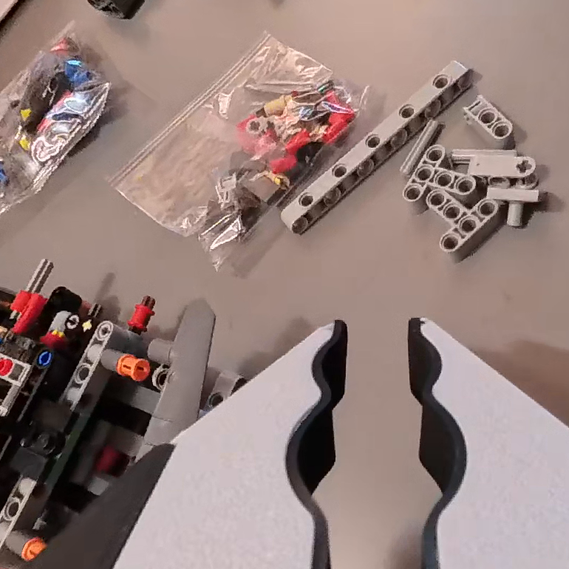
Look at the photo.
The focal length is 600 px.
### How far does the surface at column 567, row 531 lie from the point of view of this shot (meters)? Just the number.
0.069

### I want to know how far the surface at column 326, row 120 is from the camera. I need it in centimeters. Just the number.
24.3

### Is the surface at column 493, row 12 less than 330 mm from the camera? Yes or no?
Yes

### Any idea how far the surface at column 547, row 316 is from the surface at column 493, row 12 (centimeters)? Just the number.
12.9

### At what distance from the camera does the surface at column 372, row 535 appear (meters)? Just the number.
0.166

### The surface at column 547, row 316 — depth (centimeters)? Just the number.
17.3

